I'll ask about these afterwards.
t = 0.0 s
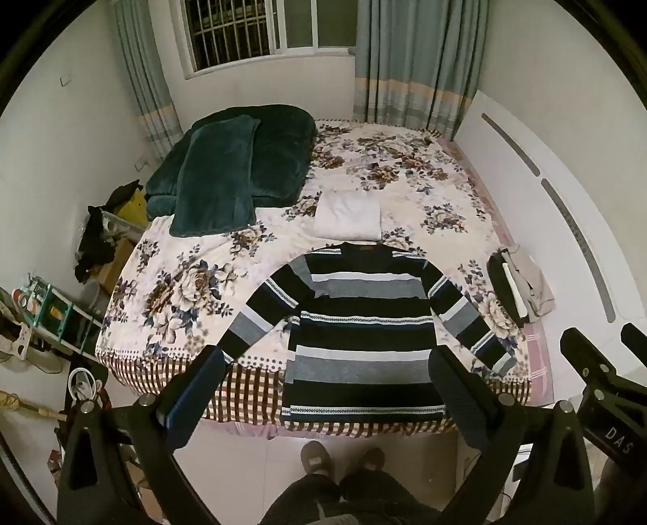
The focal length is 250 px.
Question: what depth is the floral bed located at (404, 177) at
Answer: Roughly 109.3 cm

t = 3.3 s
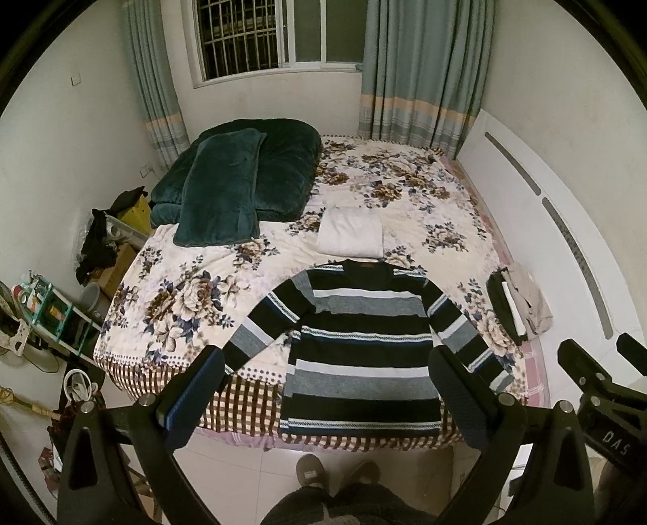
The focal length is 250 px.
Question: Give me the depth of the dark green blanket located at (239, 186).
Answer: Roughly 97.1 cm

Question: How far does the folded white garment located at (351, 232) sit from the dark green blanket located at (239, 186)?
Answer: Roughly 52.2 cm

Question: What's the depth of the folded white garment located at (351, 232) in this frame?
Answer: Roughly 92.7 cm

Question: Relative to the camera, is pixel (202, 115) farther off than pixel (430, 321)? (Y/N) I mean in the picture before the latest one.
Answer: Y

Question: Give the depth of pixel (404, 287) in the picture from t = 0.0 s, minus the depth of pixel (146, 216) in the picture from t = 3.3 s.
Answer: -67.1 cm

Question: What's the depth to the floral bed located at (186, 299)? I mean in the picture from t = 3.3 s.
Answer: Roughly 80.3 cm

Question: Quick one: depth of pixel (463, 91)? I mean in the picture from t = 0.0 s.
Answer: Roughly 115.9 cm

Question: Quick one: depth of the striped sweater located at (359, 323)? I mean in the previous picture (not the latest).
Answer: Roughly 71.4 cm

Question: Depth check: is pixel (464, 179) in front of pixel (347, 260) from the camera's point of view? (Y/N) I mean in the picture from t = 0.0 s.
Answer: N

